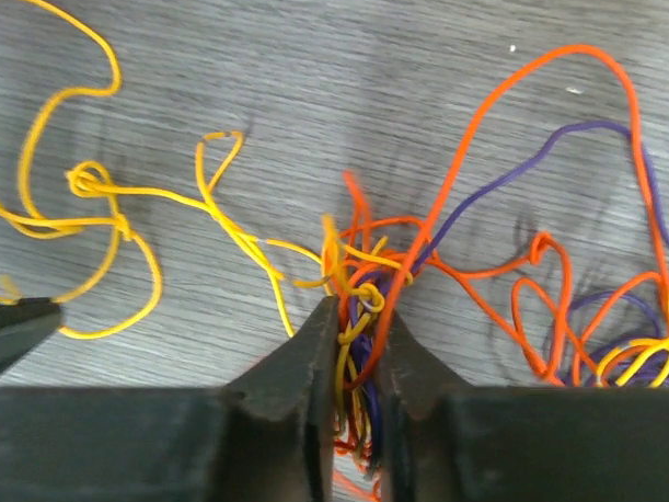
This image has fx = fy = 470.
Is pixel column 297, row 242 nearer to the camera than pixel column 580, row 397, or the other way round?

pixel column 580, row 397

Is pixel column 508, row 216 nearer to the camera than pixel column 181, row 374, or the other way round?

pixel column 508, row 216

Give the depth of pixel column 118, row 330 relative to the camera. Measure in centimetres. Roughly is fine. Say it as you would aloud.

eighteen centimetres

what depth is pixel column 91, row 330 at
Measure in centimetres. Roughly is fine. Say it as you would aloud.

eighteen centimetres

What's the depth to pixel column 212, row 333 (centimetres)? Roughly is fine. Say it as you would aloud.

seventeen centimetres

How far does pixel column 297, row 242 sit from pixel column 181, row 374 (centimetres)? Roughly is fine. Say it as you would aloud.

seven centimetres

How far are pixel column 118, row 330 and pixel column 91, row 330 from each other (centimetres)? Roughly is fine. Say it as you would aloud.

one centimetre

